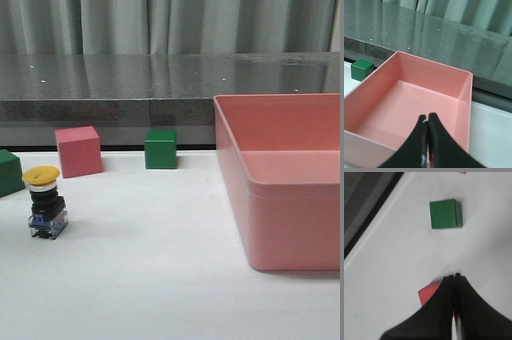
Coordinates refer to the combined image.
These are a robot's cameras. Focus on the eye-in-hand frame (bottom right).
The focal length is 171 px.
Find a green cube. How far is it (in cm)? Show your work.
Position in the image: (445, 214)
Edges: (445, 199), (447, 228)
Span in the image = √((447 - 445)² + (228 - 199)²) = 29 px
True span ≈ 4.4 cm
Distance = focal length · true span / span in the image = 171 · 4.4 / 29 = 25.9 cm
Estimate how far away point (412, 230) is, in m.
0.351
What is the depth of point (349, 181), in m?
0.303
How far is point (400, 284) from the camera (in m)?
0.369
